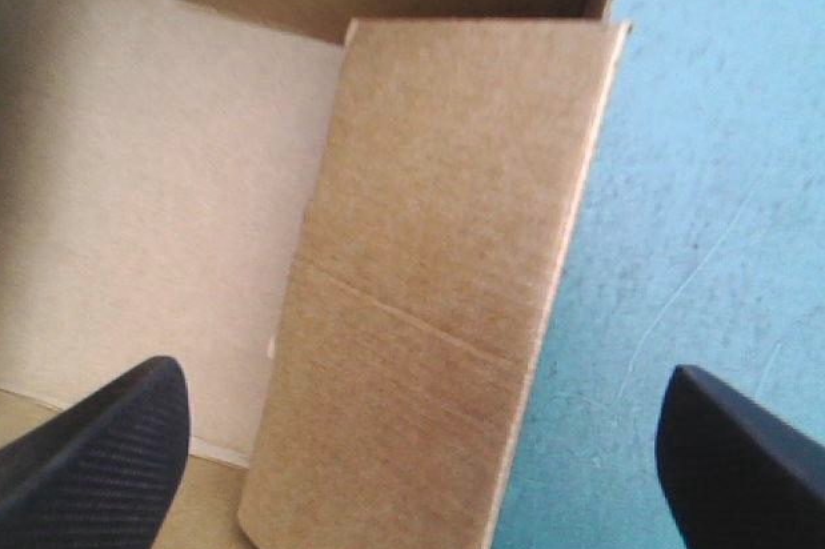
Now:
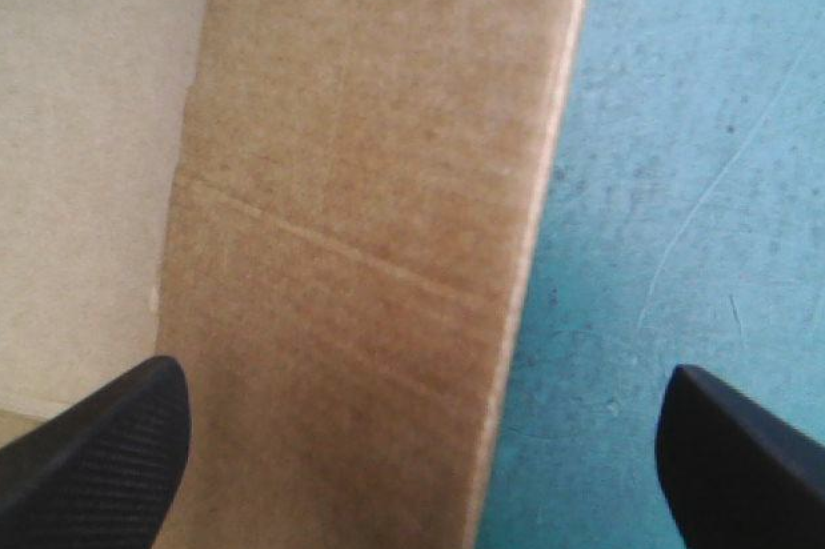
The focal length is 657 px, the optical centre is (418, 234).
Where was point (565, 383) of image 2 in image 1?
[559, 438]
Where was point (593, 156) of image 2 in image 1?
[589, 259]
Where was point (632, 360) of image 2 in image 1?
[613, 423]
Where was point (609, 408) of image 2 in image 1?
[593, 460]
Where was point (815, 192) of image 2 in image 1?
[758, 300]
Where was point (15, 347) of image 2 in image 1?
hidden
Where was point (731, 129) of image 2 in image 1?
[696, 247]
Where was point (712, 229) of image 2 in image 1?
[679, 323]
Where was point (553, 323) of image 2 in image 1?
[552, 388]
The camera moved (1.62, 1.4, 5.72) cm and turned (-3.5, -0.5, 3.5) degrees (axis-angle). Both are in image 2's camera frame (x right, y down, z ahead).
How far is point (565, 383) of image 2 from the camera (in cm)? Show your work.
Same point in image 1: (559, 438)
Lens distortion: small
Without the rotation = (559, 438) rotated by (3.5, 0.5, -3.5) degrees = (573, 386)
Parallax in x = 573 - 565 = 8 px, too small to triangulate
Estimated depth ≈ 21.0 cm
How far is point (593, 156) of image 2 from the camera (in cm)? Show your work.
Same point in image 1: (589, 259)
Lens distortion: small
Without the rotation = (589, 259) rotated by (3.5, 0.5, -3.5) degrees = (595, 208)
Parallax in y = 208 - 156 = 52 px
Pixels from centre = 208 - 234 = -26 px
Depth = (focal length × move down - pixels from centre × move ahead) / parallax = (657 × 1.4 - (-26) × 5.72) / 52 = (919.8 - (-148.72)) / 52 = 1068.52 / 52 = 20.5 cm
